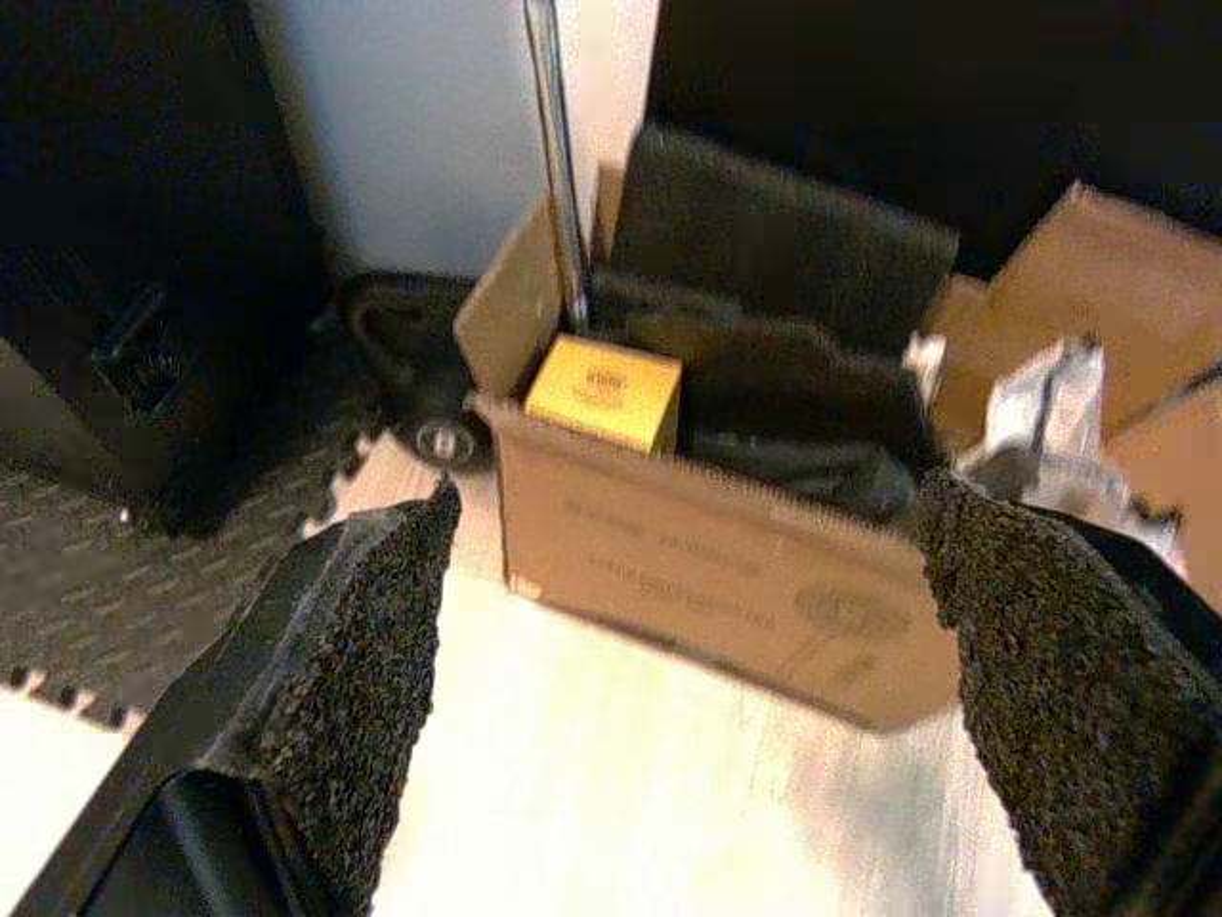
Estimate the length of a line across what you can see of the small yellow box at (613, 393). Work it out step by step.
Real size ~ 11.3 cm
Opposite edges: (538, 375), (677, 410)
Size in the image = sqrt((677 - 538)**2 + (410 - 375)**2) = 143 px
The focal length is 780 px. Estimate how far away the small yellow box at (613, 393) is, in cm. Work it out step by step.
Depth = focal length * real size / size in the image = 780 * 11.3 / 143 = 61.6 cm
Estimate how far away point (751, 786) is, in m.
0.80
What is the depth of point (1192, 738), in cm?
6.2
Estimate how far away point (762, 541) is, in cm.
54.7
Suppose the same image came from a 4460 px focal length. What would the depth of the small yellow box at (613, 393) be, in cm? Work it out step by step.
Depth = focal length * real size / size in the image = 4460 * 11.3 / 143 = 352.4 cm
